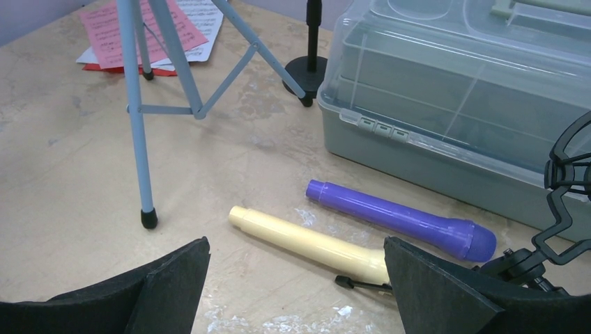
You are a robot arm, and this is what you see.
Suppose a detector swapped the horizontal pixel positions of the cream microphone at (355, 260) and the purple microphone at (454, 234), with x growing rightward. Would the x-value it gives the purple microphone at (454, 234) be too large or too small?

too small

Suppose a fan blew on the purple microphone at (454, 234) from the side that faces away from the centre of the picture. Which way would it get pushed, left or right?

left

Quick one, camera's view: which side of the cream microphone at (355, 260) is farther from the gripper, left or right?

right

